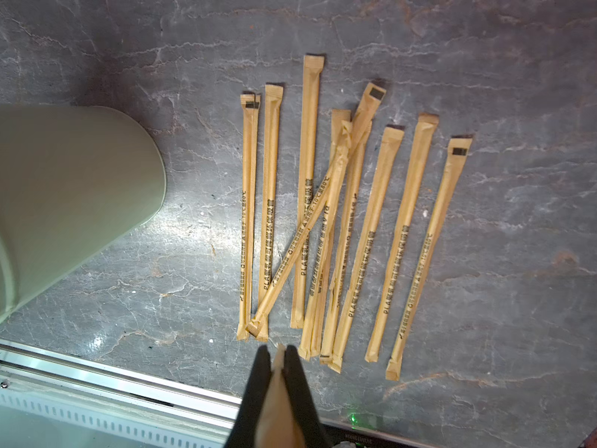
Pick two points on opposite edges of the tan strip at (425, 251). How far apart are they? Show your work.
Physical size ≈ 24.1 cm
Edge pixels: (387, 379), (461, 137)
Apparent size = sqrt((461 - 387)^2 + (379 - 137)^2) = 253 px
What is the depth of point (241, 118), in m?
0.211
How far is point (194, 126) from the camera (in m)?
0.216
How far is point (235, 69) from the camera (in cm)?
19.9
